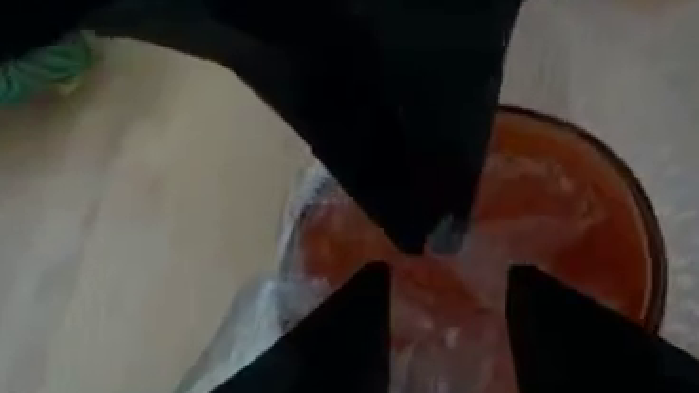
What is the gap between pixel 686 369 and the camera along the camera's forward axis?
65 mm

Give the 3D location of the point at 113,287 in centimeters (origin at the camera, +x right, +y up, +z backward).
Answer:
(-11.1, -4.3, -29.8)

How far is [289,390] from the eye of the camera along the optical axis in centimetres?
6.3

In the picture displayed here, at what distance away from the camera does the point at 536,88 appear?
0.833 feet

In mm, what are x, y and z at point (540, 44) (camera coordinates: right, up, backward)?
(84, 67, -264)

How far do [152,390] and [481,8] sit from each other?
234mm

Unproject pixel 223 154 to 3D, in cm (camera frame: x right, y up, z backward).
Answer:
(-6.2, 2.1, -31.0)

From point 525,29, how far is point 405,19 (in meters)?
0.213

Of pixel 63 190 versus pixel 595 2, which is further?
pixel 63 190

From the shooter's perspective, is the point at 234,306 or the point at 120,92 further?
the point at 120,92

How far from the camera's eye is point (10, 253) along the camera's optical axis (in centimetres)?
33.9

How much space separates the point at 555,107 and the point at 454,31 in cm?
18.2

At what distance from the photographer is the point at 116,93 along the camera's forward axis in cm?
36.9

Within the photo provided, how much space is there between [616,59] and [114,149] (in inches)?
10.26

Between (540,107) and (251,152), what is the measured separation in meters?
0.138

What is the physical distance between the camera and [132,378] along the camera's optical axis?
26.8cm

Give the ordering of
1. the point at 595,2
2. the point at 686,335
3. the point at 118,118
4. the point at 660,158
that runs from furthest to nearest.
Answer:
the point at 118,118, the point at 595,2, the point at 660,158, the point at 686,335

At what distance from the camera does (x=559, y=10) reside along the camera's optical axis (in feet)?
0.879

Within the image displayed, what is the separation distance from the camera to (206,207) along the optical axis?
0.297 m

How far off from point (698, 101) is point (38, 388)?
0.998 feet

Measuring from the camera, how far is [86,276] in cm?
30.8

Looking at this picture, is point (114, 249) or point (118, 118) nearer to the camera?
point (114, 249)

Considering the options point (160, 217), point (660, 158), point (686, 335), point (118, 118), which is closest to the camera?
point (686, 335)
